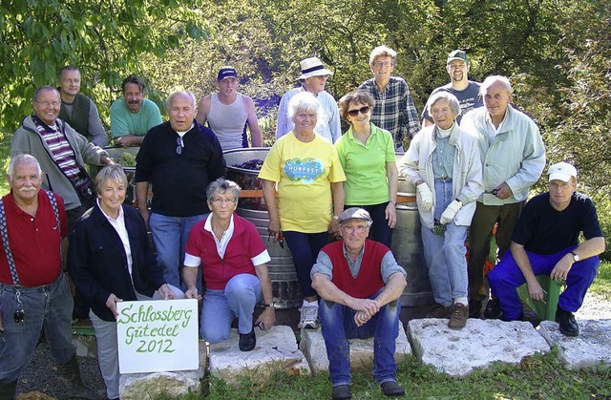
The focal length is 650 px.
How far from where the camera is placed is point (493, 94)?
499cm

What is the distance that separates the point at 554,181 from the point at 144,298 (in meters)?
3.12

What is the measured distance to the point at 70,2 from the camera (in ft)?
22.4

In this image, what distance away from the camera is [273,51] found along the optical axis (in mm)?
14516

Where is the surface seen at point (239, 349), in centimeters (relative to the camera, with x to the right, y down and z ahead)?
(-47, 106, 455)

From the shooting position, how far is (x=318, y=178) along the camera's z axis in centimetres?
475

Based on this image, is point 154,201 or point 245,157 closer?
point 154,201

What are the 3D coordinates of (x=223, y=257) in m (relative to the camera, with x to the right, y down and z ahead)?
(-0.58, 0.41, 4.58)

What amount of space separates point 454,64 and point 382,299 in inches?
103

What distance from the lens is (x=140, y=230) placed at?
4.31 meters

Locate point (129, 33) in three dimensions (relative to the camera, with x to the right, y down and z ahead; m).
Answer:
(-2.08, -1.96, 7.64)

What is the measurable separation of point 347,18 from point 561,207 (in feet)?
33.9

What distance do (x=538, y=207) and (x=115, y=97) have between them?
546 cm

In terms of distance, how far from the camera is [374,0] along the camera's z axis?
1421 centimetres

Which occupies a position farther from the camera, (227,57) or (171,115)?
(227,57)

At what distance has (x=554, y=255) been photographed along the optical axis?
199 inches

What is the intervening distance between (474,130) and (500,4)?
1069cm

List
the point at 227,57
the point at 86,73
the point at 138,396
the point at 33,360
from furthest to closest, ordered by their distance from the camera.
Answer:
the point at 227,57, the point at 86,73, the point at 33,360, the point at 138,396

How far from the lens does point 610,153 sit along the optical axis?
1009 centimetres

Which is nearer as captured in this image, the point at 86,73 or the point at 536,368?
the point at 536,368

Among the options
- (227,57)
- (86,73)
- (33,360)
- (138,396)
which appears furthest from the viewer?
(227,57)

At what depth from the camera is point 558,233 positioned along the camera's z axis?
16.4 ft

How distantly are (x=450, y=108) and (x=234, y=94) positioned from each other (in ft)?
7.07
